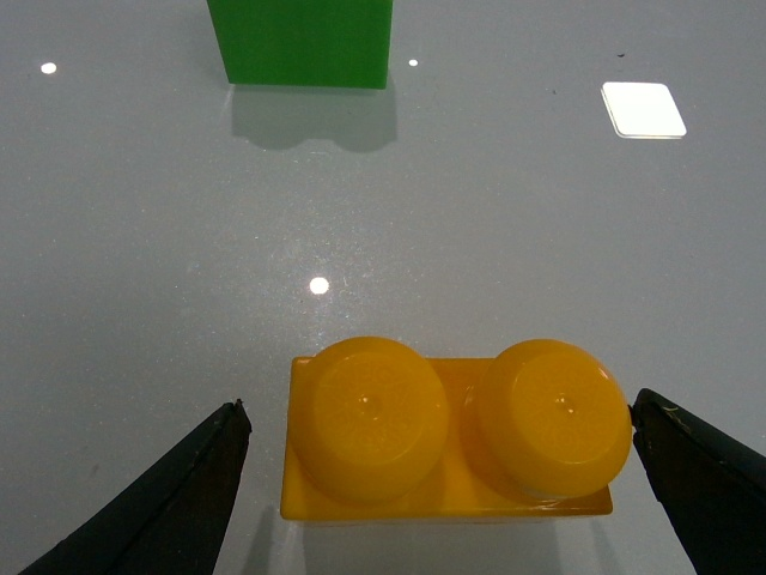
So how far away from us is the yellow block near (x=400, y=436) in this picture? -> 3.0 in.
